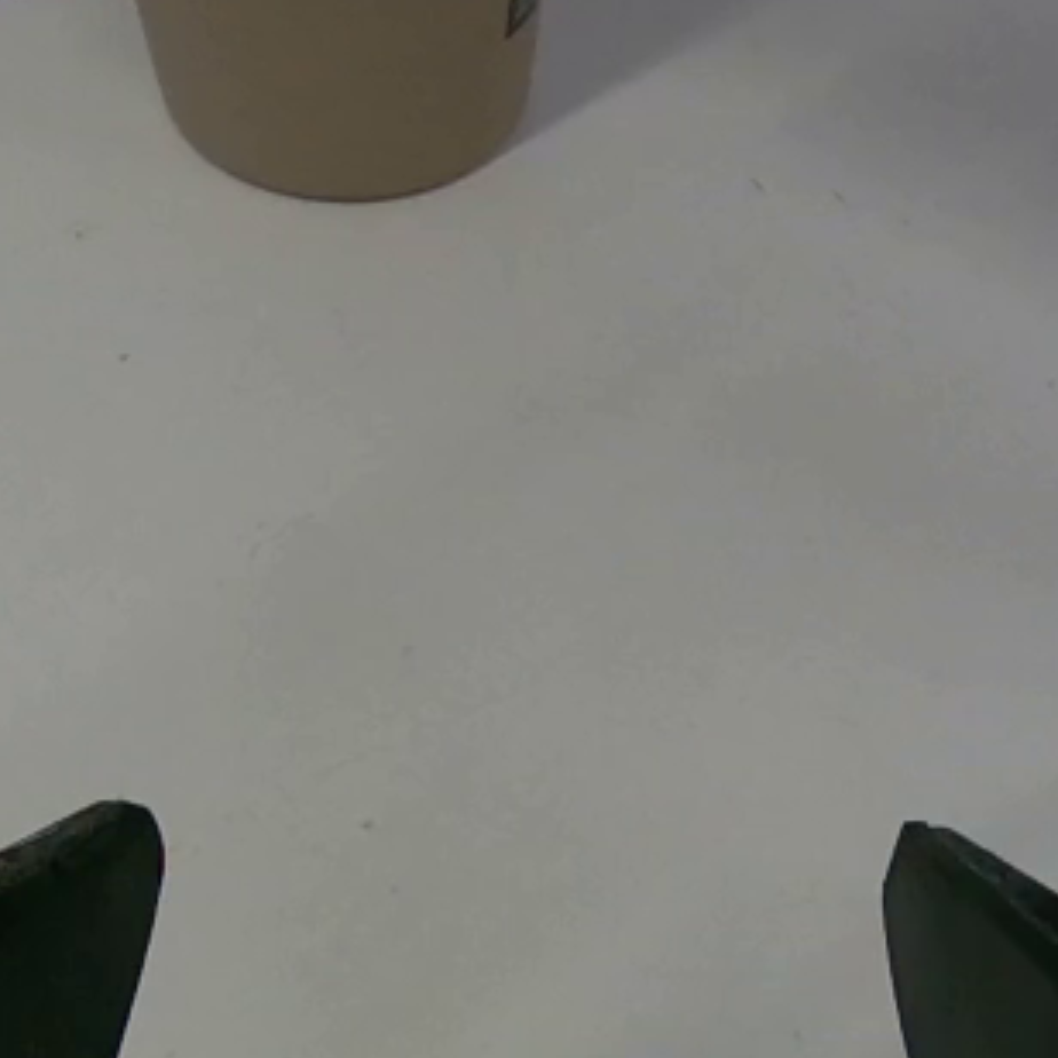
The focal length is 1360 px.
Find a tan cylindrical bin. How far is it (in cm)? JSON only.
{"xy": [338, 5], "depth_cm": 46.4}
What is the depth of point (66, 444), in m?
0.477
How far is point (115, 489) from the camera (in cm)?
47.0
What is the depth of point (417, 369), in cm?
50.7
